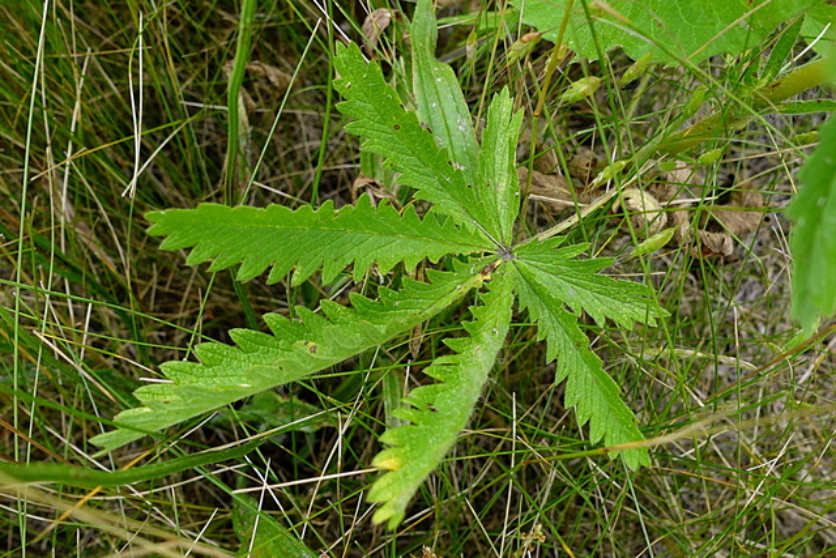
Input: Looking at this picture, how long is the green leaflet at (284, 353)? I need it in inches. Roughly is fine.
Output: 3 inches
